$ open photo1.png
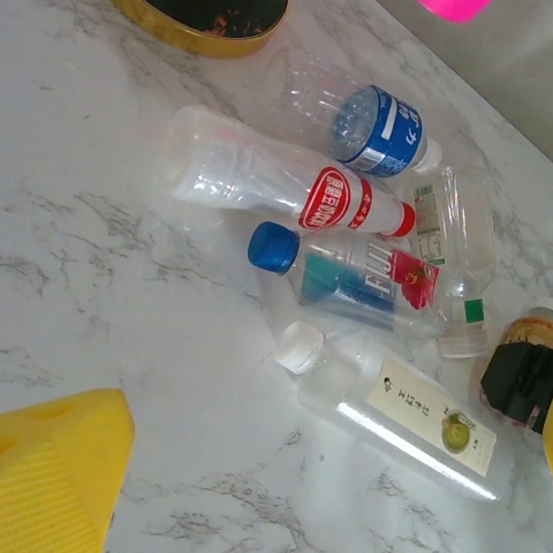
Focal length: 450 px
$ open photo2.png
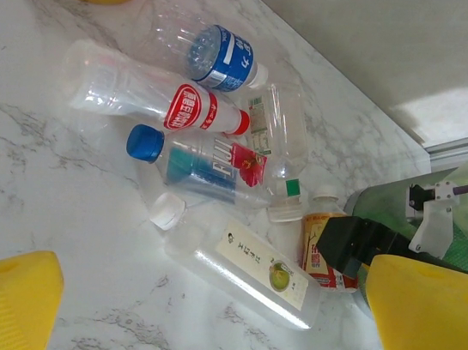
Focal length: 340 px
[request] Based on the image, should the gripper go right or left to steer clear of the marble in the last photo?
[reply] right
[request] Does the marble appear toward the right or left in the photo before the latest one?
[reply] left
